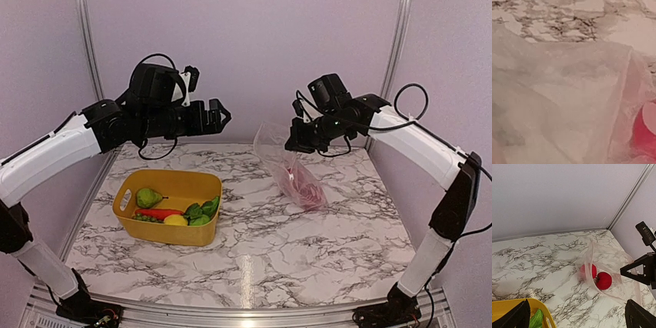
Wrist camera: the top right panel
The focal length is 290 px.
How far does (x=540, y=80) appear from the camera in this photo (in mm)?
385

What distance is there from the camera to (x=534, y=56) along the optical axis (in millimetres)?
399

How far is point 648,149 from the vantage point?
11.61 inches

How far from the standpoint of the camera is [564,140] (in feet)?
1.139

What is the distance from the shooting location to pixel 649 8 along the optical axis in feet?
1.290

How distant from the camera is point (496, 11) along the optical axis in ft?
1.446

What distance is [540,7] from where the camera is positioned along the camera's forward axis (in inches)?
16.79

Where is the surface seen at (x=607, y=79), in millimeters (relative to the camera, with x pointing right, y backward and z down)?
(41, -365, -4)

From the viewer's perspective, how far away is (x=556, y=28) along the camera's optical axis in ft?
1.341

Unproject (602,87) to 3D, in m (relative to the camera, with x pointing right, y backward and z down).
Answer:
(0.036, -0.363, 0.006)

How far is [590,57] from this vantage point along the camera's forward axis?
38.2cm

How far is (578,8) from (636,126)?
0.635 feet

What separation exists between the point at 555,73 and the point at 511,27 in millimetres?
103

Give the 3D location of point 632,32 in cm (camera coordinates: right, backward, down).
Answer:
(7.9, -38.5, -6.6)
